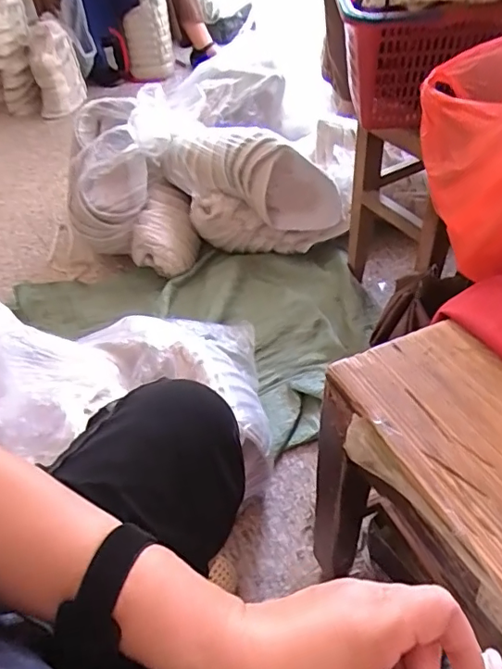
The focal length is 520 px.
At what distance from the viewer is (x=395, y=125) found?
809 mm

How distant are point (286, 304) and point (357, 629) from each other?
89.3cm

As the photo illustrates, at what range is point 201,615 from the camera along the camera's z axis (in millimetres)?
261

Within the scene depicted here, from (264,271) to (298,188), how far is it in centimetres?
20.2

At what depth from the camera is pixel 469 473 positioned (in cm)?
36.9

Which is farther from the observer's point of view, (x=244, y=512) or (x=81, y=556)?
(x=244, y=512)

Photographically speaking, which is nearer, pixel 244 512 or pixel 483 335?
pixel 483 335

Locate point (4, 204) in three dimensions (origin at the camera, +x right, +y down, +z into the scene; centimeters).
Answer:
(-67.1, -35.4, 141.5)

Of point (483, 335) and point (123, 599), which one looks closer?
point (123, 599)

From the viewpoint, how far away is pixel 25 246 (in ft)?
4.314

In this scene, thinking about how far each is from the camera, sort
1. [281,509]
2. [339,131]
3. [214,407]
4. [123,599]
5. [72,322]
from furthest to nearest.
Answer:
[339,131]
[72,322]
[281,509]
[214,407]
[123,599]

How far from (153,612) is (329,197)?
1.032 m

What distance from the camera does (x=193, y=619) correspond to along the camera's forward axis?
0.260 metres

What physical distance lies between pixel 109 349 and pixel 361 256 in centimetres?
60.2

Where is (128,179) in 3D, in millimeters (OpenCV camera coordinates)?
(-269, -340, 1142)

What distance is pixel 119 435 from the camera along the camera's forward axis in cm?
44.4

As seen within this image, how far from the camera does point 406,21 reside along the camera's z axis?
0.698 m

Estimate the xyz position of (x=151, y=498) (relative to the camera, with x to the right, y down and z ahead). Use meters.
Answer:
(-0.082, 0.135, 0.431)

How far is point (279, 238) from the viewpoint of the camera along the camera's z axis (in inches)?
47.25

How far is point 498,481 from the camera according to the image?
14.32 inches

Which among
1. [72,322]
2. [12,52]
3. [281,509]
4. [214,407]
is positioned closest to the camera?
[214,407]

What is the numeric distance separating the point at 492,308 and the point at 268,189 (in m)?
0.783

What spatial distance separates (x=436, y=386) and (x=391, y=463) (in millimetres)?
78
